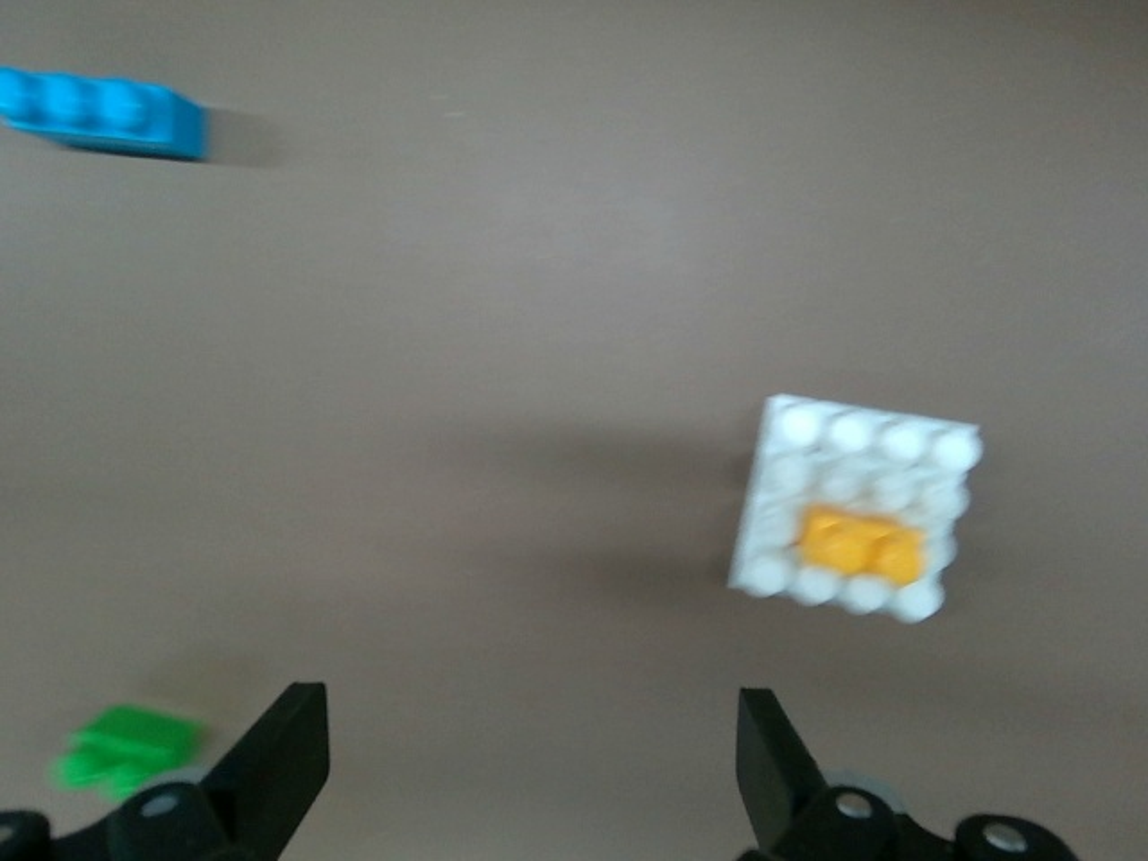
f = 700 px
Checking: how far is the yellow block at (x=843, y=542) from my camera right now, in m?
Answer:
0.410m from the camera.
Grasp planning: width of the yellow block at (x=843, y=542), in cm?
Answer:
About 3.6cm, judging by the image.
